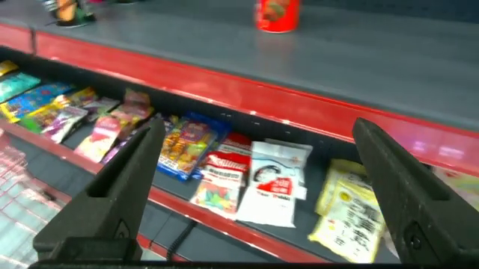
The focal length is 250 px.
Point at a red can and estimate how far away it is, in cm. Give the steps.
Location: (278, 15)
Opposite edges: (256, 16), (298, 16)
Apparent size = 298 - 256 = 42 px
Physical size ≈ 6.4 cm
Distance = focal length * physical size / apparent size = 250 * 6.4 / 42 = 38.1 cm
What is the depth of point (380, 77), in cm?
29.0
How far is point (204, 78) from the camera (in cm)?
30.6
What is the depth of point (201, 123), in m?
0.804
